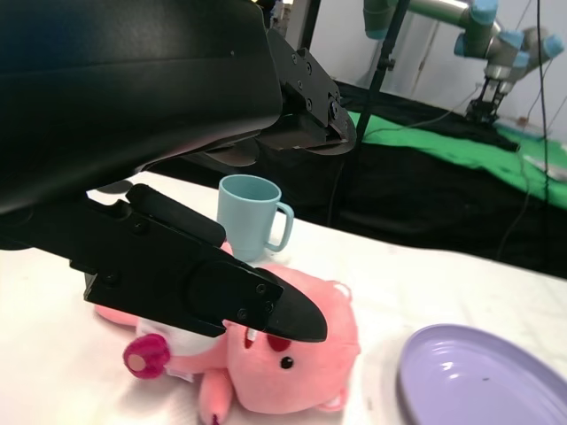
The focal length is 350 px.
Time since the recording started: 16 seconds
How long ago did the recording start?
The recording started 16 seconds ago.
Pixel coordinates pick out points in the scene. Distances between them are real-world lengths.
How far is the spot at 419,347 from the spot at 479,205?
In the real scene, the spot at 419,347 and the spot at 479,205 are separated by 22.9 inches, point to point.
Report the depth value at the spot at 165,398.
Along the camera's viewing axis, the spot at 165,398 is 11.2 inches out.
Depth-wise, the doll at 283,355 or the plate at 478,382: which comes first?
When the doll at 283,355 and the plate at 478,382 are compared by distance to the camera, the closer is the doll.
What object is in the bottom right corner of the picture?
It is a round plate.
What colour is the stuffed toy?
The stuffed toy is mainly pink.
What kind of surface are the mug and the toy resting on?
They are resting on a white tabletop.
Estimate the distance that separates the spot at 165,398 and the doll at 283,355.
Straight-line distance, the spot at 165,398 to the doll at 283,355: 4.4 inches.
